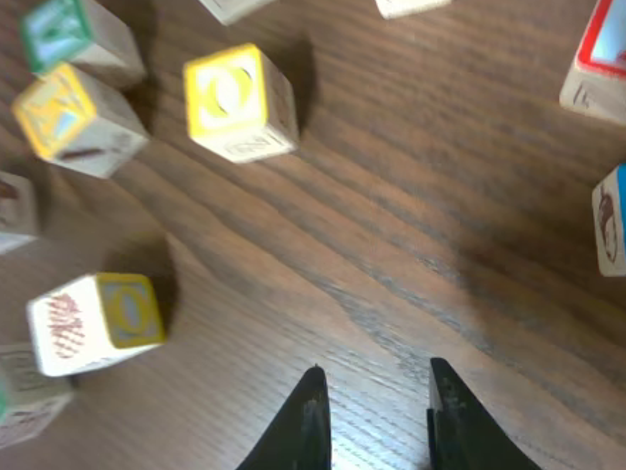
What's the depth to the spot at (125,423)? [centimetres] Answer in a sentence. The spot at (125,423) lies at roughly 19.8 centimetres from the camera.
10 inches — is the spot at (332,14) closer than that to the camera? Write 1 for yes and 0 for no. 1
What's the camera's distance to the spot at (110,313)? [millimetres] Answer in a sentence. In this image, the depth of the spot at (110,313) is roughly 176 millimetres.
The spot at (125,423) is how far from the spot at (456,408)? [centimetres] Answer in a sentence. The vector from the spot at (456,408) to the spot at (125,423) has a length of 16.9 centimetres.
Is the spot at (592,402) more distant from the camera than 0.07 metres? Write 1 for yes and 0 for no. 1
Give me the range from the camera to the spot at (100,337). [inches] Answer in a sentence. The depth of the spot at (100,337) is 6.7 inches.
